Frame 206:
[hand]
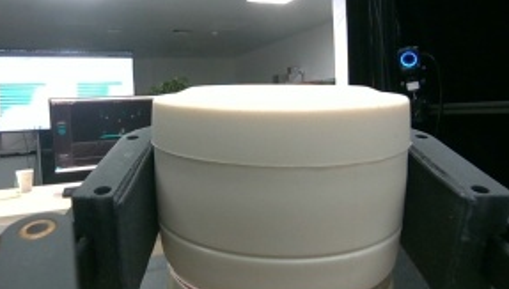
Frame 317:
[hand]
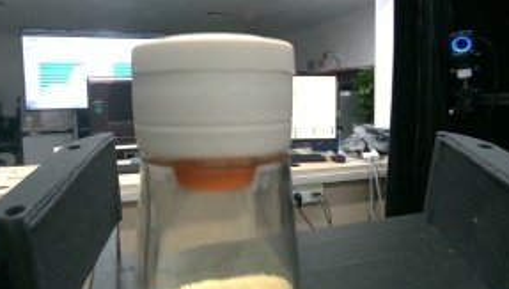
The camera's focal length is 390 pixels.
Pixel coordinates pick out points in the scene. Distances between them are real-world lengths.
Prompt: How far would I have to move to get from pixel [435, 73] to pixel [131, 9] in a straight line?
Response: 4.689 metres

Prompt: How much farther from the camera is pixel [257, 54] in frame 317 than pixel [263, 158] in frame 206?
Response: 0.041 metres

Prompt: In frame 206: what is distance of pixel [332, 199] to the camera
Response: 0.066 metres

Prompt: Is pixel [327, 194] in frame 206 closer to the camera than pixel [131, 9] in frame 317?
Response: yes

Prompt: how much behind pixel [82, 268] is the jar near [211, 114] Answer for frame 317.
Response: 0.022 metres

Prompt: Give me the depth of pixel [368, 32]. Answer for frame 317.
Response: 5.006 metres

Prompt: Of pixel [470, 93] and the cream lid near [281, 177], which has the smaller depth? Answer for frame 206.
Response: the cream lid near [281, 177]

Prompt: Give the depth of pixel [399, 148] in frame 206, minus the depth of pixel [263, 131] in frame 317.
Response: -0.033 metres

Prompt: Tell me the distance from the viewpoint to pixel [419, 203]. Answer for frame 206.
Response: 0.081 metres

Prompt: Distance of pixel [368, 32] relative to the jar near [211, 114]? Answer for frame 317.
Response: 5.330 metres

